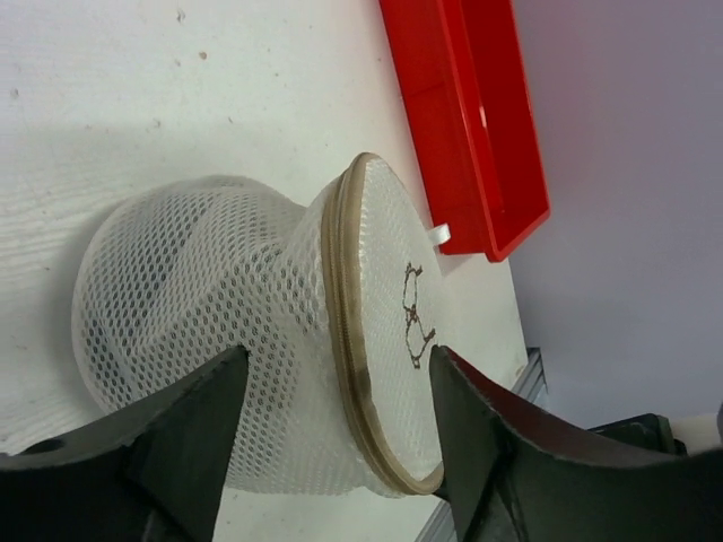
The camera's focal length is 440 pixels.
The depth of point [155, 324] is 19.3 centimeters.
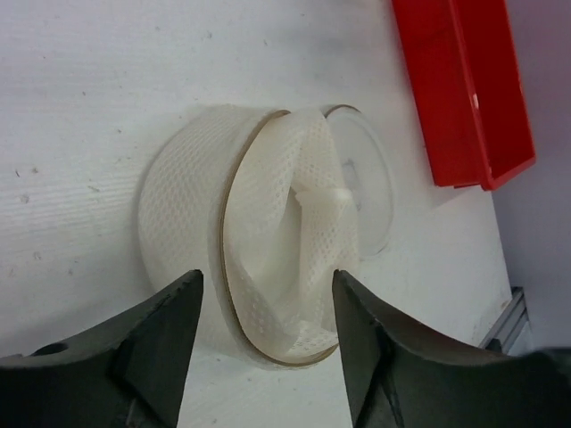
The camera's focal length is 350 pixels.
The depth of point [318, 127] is 23.2 centimeters.
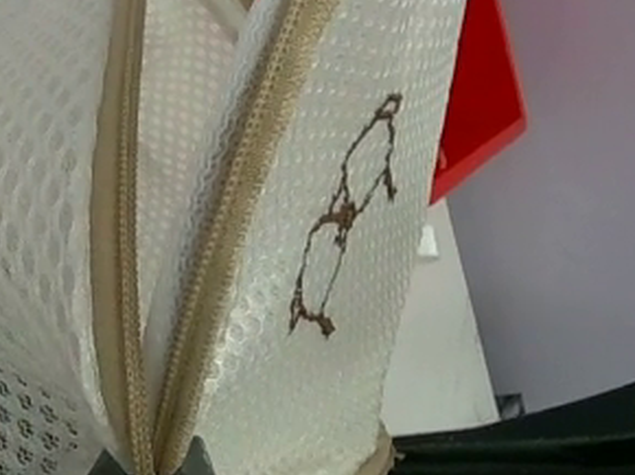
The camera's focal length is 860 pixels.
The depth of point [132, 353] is 11.9 centimeters.
